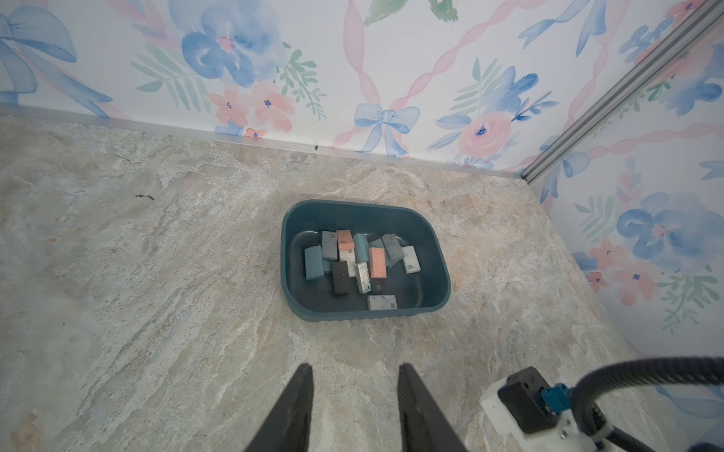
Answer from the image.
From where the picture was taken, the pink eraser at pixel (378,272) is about thirty-nine centimetres away.
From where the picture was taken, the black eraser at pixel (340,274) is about thirty-eight centimetres away.
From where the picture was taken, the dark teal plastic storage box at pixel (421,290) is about forty-two centimetres away.
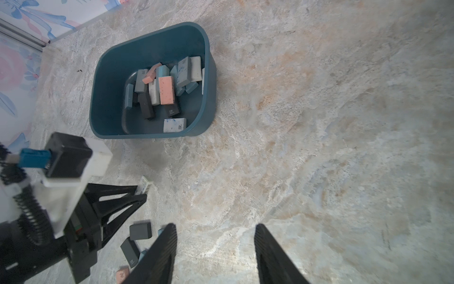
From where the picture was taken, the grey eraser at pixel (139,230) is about twenty-nine centimetres away.
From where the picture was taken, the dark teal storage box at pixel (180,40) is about twenty-seven centimetres away.
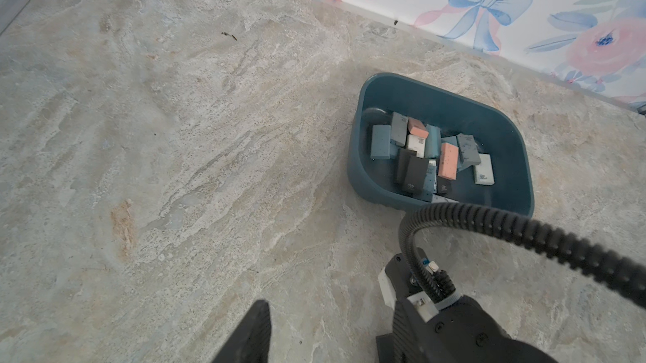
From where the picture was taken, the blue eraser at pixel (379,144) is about thirty-seven centimetres away.
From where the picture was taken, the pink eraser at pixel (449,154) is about thirty-eight centimetres away.
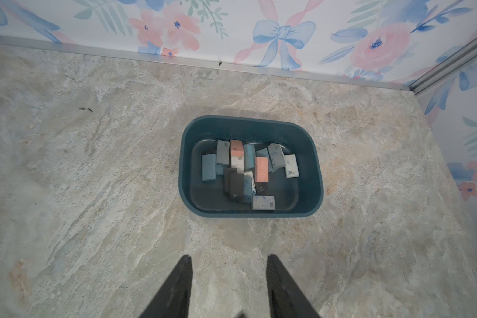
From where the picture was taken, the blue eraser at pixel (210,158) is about thirty-three centimetres away.
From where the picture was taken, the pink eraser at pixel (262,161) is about thirty-four centimetres away.
